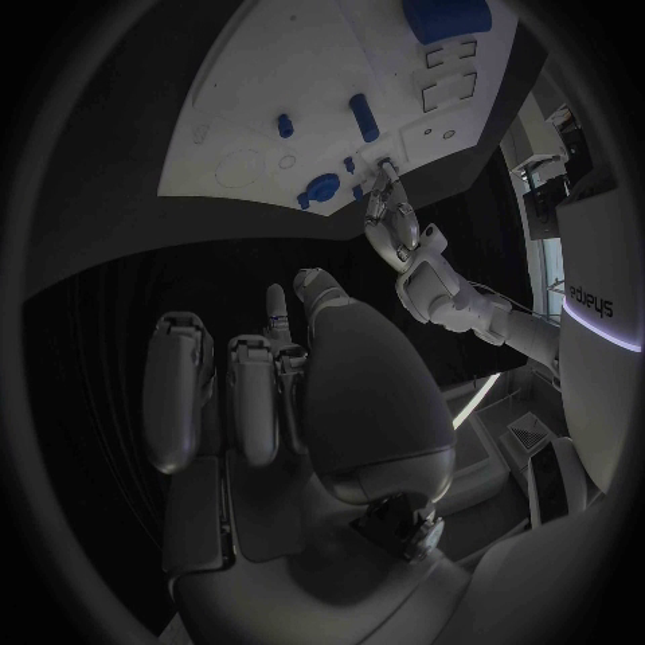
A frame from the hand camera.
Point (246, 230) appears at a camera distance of 355 mm.
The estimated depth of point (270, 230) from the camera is 413 mm.
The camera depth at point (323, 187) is 275 mm.
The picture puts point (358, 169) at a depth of 275 mm.
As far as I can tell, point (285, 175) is 229 mm from the camera.
